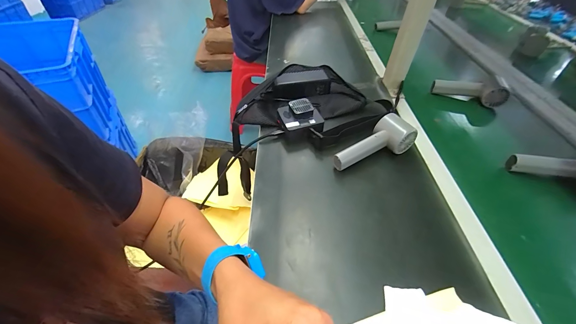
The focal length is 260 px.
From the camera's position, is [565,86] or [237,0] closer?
[565,86]

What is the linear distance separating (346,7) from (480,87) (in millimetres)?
751

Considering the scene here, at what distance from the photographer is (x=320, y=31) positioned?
0.932m

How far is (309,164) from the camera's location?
0.474 meters

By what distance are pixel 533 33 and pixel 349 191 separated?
2.936ft

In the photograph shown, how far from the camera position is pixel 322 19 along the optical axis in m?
0.984

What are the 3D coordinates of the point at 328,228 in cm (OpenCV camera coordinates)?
(6.0, 9.8, 37.8)

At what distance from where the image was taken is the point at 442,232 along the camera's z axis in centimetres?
36.0

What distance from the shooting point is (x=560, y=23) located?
106.5 cm

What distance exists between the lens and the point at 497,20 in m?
1.167

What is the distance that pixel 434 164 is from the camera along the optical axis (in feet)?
1.464

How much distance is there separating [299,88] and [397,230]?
0.365 metres

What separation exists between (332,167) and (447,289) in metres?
0.238

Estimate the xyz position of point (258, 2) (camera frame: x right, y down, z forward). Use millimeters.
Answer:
(-126, -683, 1092)

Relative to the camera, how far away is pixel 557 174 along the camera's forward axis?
428 millimetres

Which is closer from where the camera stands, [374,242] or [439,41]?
[374,242]

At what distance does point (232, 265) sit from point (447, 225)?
313 millimetres

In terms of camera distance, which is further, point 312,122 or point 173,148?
point 173,148

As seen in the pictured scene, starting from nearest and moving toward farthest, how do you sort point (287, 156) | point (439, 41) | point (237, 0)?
point (287, 156) < point (439, 41) < point (237, 0)

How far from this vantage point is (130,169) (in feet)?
0.903

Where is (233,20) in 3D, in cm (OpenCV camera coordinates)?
(-25.8, -66.4, 119.9)

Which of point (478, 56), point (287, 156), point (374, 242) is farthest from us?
point (478, 56)

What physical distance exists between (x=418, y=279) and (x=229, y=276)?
0.243 metres
